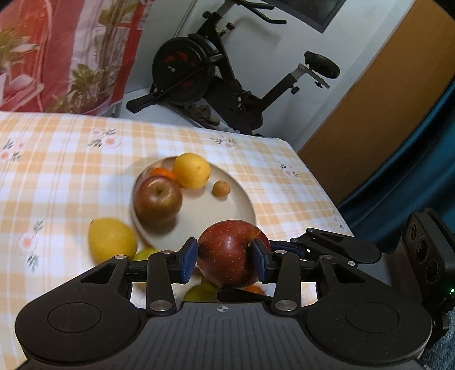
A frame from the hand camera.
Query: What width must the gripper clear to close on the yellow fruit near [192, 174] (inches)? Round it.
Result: ~2 inches
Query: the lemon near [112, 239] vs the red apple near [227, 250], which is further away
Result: the lemon
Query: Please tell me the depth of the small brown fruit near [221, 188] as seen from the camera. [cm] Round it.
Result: ~36 centimeters
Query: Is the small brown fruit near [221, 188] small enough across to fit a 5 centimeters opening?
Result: yes
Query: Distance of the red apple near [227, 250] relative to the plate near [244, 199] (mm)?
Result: ~237 millimeters
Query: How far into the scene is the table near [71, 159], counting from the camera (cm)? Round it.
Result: ~28 centimeters
